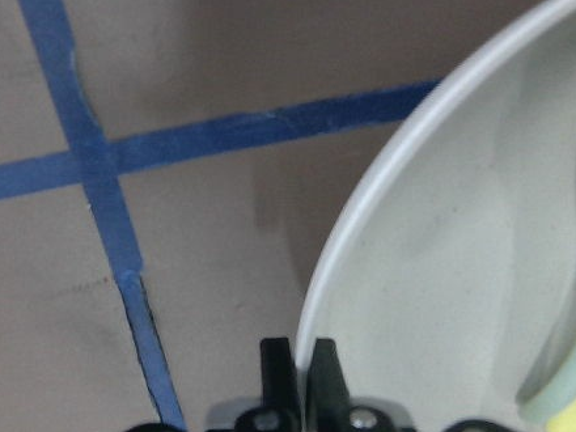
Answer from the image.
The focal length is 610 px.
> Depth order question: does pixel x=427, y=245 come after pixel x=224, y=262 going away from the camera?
No
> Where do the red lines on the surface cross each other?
The lines are blue, not red, and they cross on the left side of the picture.
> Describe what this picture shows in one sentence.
A black gripper has its fingers on either side of the rim of a large, round white dish, which rests on a brownish-gray surface marked with crossing blue lines, with pale green and yellow things partly visible at the right edge.
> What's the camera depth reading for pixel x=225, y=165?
6.7 inches
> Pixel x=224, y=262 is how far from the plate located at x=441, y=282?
2.5 inches
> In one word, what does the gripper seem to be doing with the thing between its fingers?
Grasping
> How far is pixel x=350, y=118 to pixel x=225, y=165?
1.4 inches
